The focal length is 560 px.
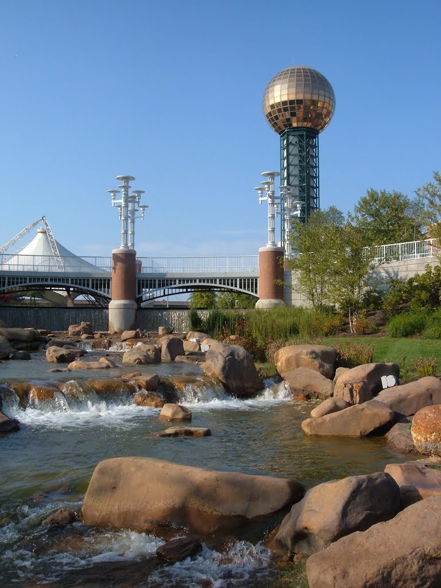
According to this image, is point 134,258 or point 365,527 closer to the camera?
point 365,527

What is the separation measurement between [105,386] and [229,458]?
6327mm

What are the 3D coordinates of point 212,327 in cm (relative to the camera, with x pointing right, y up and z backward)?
(-41, -165, -2748)

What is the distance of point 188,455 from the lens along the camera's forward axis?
9.15m

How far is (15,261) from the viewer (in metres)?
49.2

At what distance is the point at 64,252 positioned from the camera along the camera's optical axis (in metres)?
69.0

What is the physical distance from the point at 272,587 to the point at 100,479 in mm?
2528

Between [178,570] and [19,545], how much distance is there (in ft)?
5.85

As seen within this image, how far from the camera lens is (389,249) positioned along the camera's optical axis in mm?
33906

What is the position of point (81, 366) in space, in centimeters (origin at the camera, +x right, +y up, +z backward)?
(-468, -243, -1884)

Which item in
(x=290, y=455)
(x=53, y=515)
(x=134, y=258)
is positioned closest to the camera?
(x=53, y=515)

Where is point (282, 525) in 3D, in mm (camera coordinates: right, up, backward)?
(654, -2427, -5859)

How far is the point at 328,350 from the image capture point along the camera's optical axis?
57.4ft

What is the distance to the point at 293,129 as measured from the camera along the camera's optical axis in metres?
69.2

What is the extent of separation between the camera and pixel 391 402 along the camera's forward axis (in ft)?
37.9

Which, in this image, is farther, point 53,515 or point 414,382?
point 414,382

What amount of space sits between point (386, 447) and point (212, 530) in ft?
15.7

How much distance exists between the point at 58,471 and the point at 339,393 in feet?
23.9

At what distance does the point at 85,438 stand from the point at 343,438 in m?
4.87

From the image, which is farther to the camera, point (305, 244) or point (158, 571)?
point (305, 244)

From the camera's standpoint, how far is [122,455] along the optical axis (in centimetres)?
927

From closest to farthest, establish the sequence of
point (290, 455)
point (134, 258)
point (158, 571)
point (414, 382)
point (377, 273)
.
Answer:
1. point (158, 571)
2. point (290, 455)
3. point (414, 382)
4. point (377, 273)
5. point (134, 258)

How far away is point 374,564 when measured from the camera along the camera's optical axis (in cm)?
447
